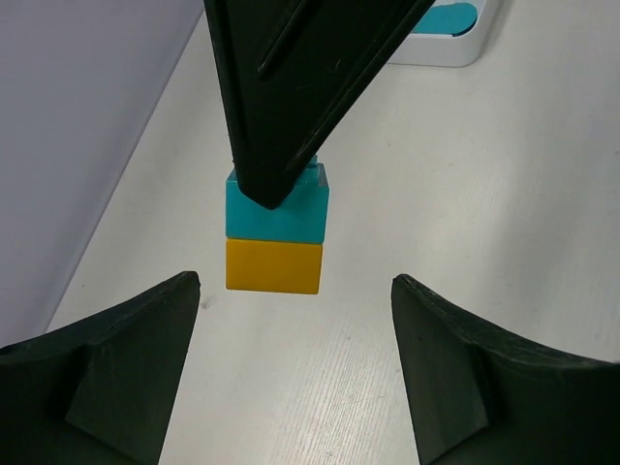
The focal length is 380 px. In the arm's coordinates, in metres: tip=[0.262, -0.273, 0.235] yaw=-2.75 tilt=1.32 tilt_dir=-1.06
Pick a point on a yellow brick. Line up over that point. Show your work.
Yellow brick: pixel (259, 265)
Spot straight below the gripper: (292, 281)
Gap right in the picture ≈ 0.001 m
Gap up in the picture ≈ -0.003 m
Picture right, in the arm's axes = (cos(yaw), sin(yaw)) = (cos(-2.75), sin(-2.75)) = (-0.924, -0.382)
Picture up, in the arm's axes = (-sin(yaw), cos(yaw)) = (0.382, -0.924)
Move = gap right · picture right + gap up · picture up = 0.001 · (-0.924, -0.382) + (-0.003) · (0.382, -0.924) = (-0.002, 0.002) m
New position = tip + move = (0.262, -0.273) + (-0.002, 0.002) = (0.260, -0.271) m
Length of the move = √((-0.002)² + 0.002²) = 0.003 m
Lined up already (within 0.02 m)? 0.003 < 0.02, so yes
